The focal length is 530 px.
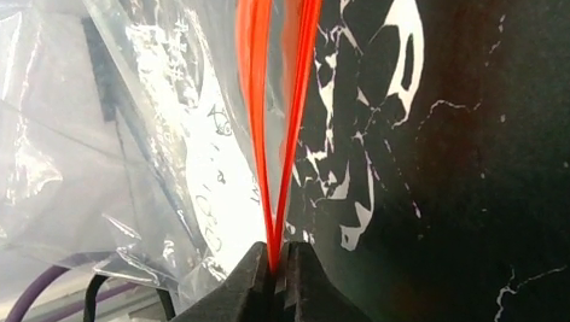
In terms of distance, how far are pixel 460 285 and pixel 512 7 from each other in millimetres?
57

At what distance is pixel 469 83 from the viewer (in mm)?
91

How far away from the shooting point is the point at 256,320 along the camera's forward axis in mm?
105

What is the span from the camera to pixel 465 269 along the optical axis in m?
0.105

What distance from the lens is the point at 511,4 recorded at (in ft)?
0.260

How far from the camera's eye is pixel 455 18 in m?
0.090

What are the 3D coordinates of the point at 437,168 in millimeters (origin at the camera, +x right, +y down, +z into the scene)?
(31, 2, 104)

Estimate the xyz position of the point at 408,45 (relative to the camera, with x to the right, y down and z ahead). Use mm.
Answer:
(24, -22, 102)

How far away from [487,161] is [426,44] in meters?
0.025

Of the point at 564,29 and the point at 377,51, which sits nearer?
the point at 564,29

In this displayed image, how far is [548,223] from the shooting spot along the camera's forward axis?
0.083 meters

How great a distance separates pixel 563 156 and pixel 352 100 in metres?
0.057

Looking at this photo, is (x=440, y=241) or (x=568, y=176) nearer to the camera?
(x=568, y=176)

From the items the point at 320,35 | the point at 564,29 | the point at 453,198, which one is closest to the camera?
the point at 564,29

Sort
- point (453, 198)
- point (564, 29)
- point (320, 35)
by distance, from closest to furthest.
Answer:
1. point (564, 29)
2. point (453, 198)
3. point (320, 35)

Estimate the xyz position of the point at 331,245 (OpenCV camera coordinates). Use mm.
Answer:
(14, 26, 157)

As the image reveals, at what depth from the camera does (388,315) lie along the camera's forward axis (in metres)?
0.138

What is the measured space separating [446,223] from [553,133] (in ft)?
0.112

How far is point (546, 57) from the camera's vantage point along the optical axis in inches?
3.00

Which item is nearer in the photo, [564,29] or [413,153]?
[564,29]

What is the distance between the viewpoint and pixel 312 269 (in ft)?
0.391

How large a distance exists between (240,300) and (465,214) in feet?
0.152
